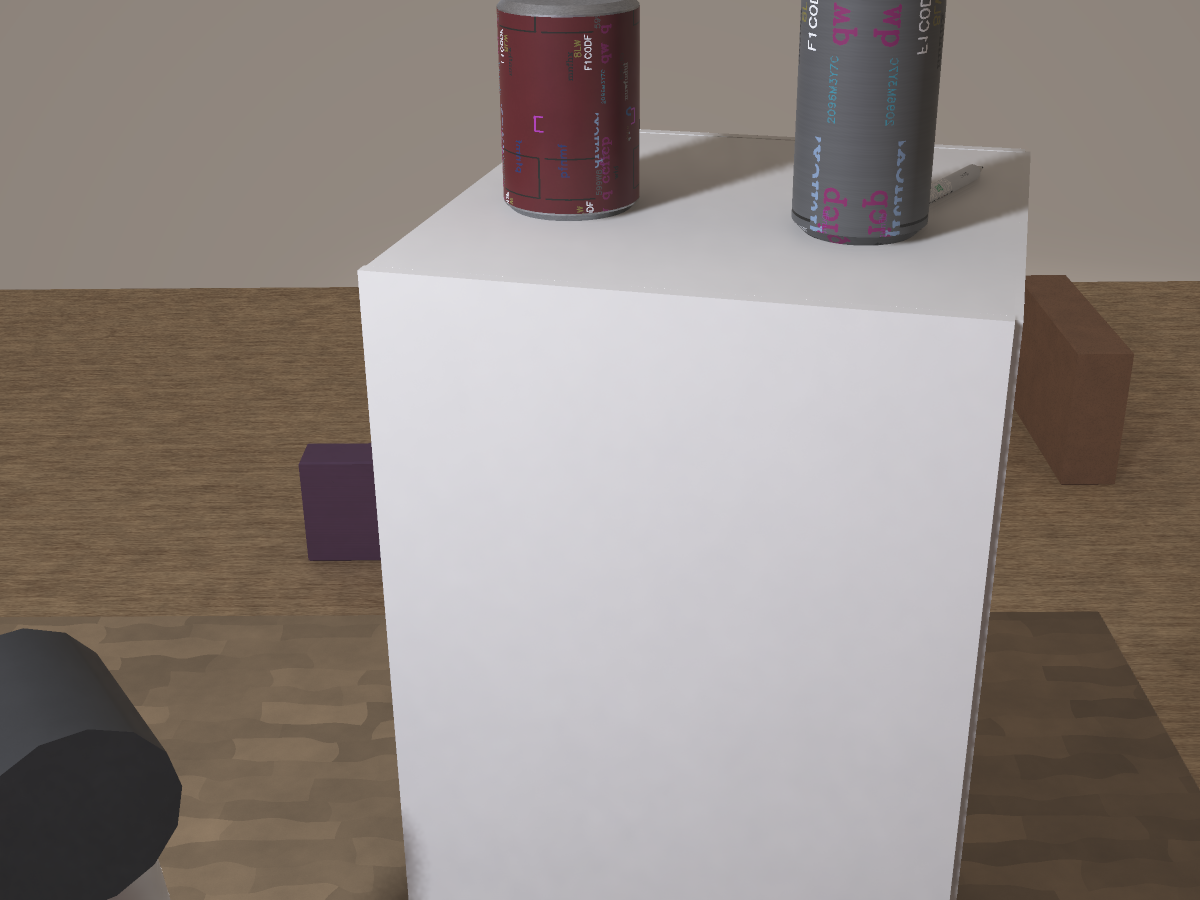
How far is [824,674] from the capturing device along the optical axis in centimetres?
74.1

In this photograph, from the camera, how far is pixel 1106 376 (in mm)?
3497

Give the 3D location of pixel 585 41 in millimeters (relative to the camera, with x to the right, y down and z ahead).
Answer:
(-7, -204, 748)

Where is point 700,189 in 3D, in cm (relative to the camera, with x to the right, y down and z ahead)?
(5.7, -14.7, 84.5)

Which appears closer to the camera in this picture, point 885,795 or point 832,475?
point 832,475

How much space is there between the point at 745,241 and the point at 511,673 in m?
0.26

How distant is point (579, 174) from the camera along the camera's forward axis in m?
0.78

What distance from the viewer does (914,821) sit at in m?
0.76

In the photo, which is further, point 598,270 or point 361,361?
point 361,361

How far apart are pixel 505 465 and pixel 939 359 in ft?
0.71

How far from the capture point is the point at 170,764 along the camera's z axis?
71.4 cm

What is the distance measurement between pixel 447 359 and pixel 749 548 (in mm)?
172

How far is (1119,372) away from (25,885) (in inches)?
125.53

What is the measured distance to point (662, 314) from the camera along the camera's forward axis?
2.247ft

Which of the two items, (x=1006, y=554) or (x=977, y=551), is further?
(x=1006, y=554)

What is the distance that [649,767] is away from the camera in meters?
0.79

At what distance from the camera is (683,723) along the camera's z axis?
0.78m
